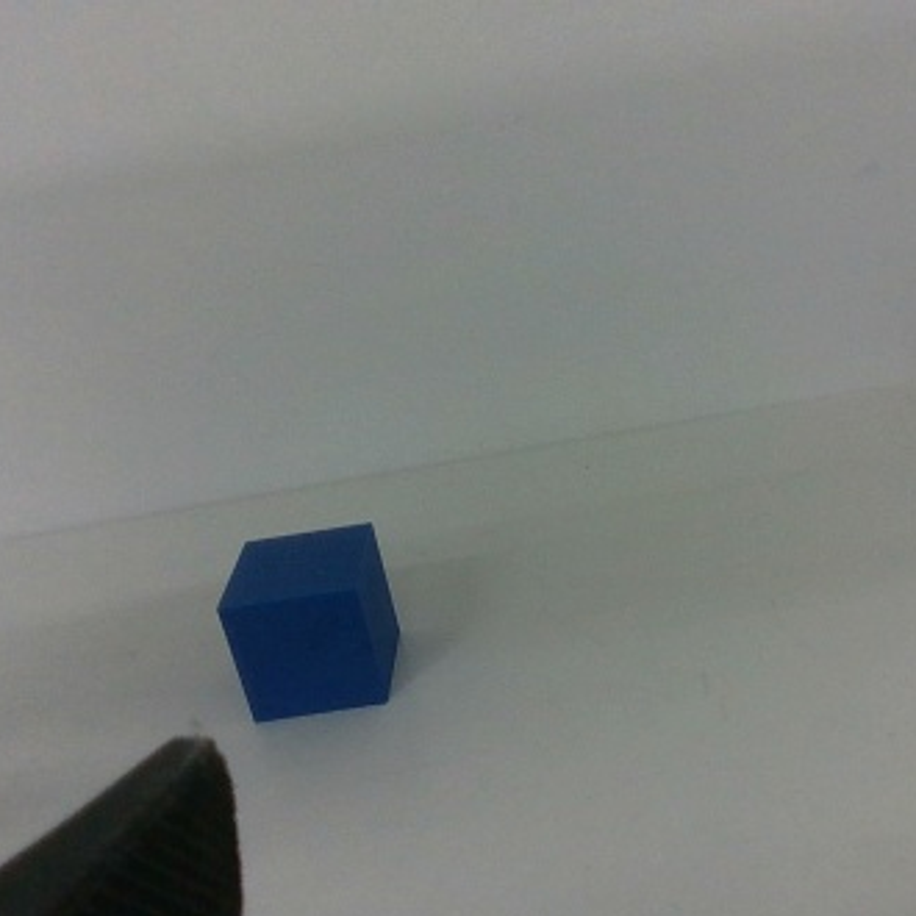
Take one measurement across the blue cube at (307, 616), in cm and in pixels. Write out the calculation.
Actual span ≈ 6.7 cm
Endpoints: (295, 536), (323, 712)
Apparent span = √((323 − 295)² + (712 − 536)²) = 178 px
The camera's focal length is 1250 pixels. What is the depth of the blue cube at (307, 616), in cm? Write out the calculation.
Distance from the camera = focal length × actual span / apparent span = 1250 × 6.7 / 178 = 47.1 cm
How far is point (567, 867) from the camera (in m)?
0.381
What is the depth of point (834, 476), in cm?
58.7
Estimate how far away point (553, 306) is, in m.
0.638
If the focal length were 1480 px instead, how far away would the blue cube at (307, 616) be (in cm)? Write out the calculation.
Distance from the camera = focal length × actual span / apparent span = 1480 × 6.7 / 178 = 55.7 cm
